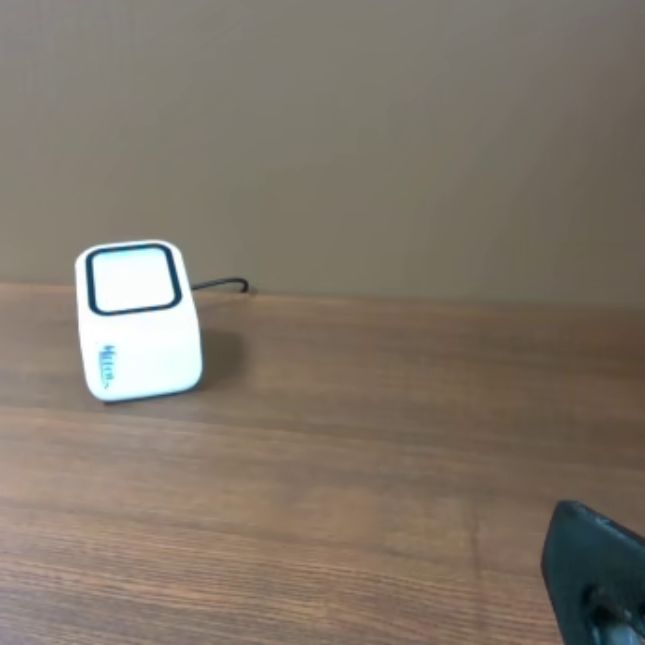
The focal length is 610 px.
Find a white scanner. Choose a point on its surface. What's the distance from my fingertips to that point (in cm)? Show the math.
Where the fingertips would meet: at (250, 529), depth ≈ 9.5 cm
White scanner: at (139, 326), depth ≈ 46.3 cm
Forward = object depth - fingertip depth = 46.3 - 9.5 = 36.8 cm
Right of the fingertips ≈ -8.5 cm
Down from the fingertips ≈ -2.0 cm
Total distance = sqrt(forward^2 + right^2 + down^2) = sqrt(36.8^2 + (-8.5)^2 + (-2.0)^2) = 37.8 cm
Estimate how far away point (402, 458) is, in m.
0.408
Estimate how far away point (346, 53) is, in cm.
53.9
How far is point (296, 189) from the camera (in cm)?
60.3
